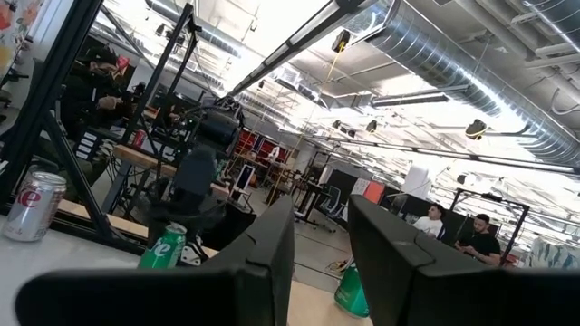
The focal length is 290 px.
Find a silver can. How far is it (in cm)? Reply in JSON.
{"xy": [43, 188], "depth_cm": 54.2}
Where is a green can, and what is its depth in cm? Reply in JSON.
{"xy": [159, 257], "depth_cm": 54.2}
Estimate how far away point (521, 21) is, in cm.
242.7
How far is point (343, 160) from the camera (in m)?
5.50
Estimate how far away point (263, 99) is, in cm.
553.1
